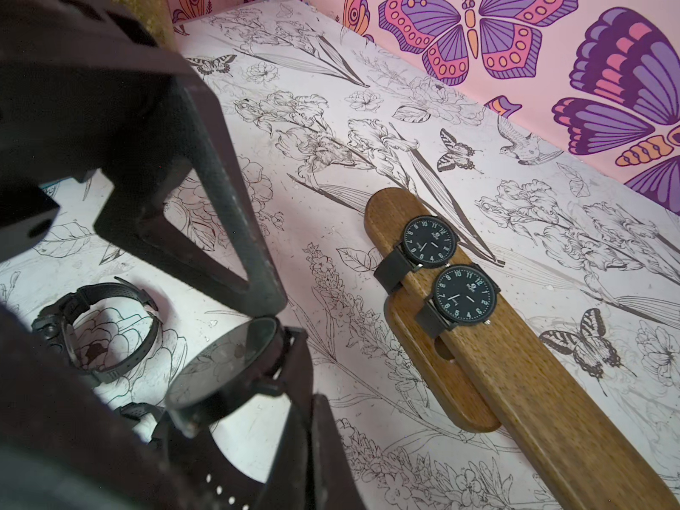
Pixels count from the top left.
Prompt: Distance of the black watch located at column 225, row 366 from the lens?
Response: I'd estimate 0.081 m.

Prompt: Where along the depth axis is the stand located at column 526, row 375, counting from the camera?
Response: Roughly 0.201 m from the viewpoint.

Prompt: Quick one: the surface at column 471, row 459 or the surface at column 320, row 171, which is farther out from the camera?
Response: The surface at column 320, row 171.

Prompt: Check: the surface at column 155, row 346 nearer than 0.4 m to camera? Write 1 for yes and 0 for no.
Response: 1

